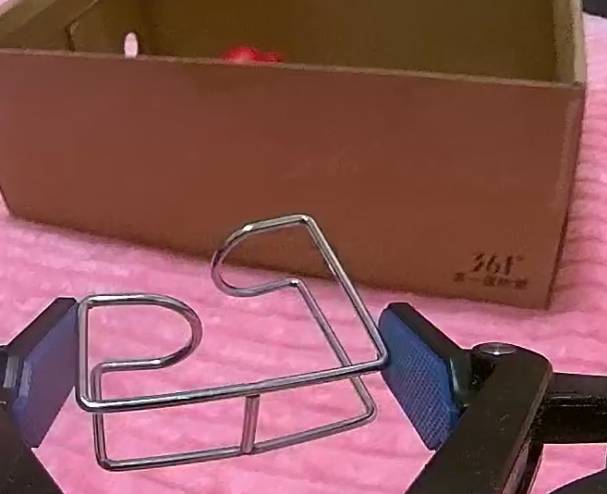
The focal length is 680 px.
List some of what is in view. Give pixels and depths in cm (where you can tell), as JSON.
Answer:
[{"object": "bent silver wire stand", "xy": [236, 362]}, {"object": "box", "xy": [273, 158], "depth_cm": 32.0}]

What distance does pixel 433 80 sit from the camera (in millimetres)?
266

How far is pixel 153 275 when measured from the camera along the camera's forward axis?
0.378 meters

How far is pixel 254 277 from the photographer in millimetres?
372

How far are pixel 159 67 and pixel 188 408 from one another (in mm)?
157

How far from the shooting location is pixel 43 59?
0.322 m

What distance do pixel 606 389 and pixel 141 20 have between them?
51.3 centimetres

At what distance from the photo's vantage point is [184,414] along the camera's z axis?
1.010ft

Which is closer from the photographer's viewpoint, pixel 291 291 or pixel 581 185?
pixel 291 291

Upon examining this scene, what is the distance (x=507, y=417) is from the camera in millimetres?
81

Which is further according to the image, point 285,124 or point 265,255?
point 265,255

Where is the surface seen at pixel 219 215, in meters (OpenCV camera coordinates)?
(-0.043, -0.016, 0.358)

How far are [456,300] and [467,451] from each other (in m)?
0.281

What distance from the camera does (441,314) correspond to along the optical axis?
1.125ft

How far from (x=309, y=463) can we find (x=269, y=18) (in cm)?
34.7

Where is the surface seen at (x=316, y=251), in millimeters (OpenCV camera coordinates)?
(7, 2, 355)

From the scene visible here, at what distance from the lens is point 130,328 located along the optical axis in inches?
13.75

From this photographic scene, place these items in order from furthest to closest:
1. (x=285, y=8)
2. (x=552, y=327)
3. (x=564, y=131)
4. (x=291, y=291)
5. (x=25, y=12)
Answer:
(x=285, y=8) → (x=25, y=12) → (x=291, y=291) → (x=552, y=327) → (x=564, y=131)
